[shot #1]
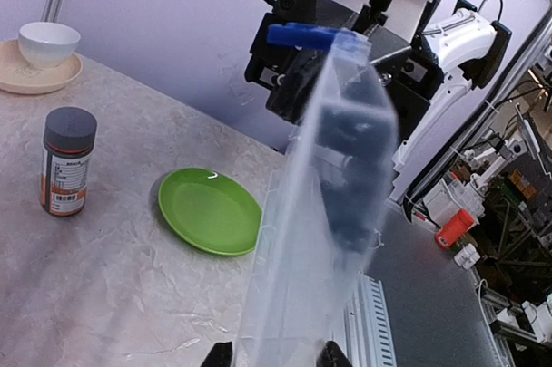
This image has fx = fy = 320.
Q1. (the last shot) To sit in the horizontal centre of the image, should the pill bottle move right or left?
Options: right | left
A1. right

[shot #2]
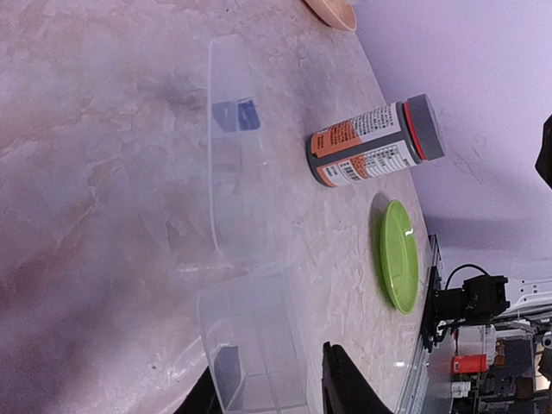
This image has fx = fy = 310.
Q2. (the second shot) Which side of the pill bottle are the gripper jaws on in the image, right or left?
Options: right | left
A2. left

